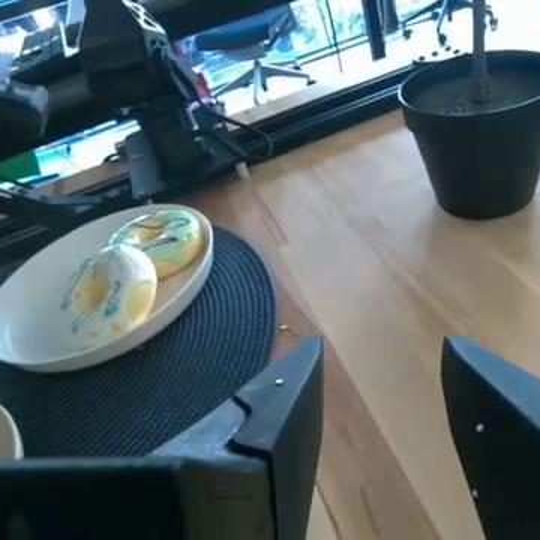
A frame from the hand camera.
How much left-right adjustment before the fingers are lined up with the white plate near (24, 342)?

26.8 centimetres to the left

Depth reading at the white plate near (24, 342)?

39.1 centimetres

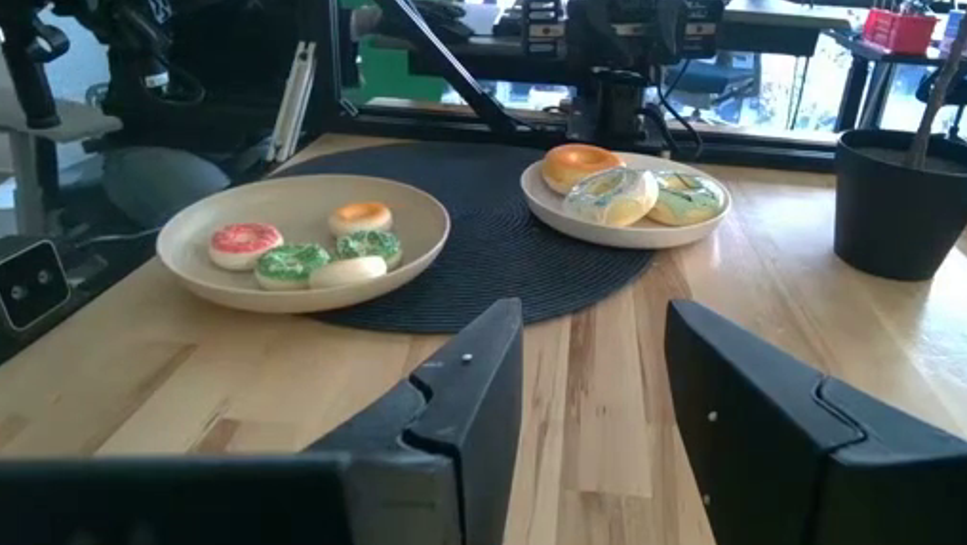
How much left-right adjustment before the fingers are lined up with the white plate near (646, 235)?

7.0 centimetres to the right

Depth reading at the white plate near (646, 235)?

49.9 centimetres

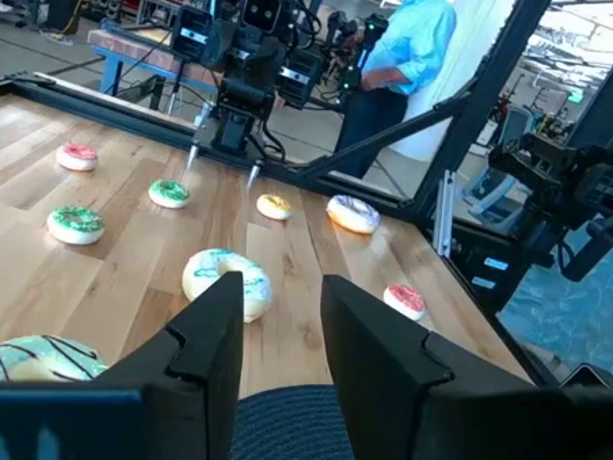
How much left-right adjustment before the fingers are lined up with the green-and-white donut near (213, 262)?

4.5 centimetres to the left

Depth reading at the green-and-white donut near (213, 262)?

39.9 centimetres

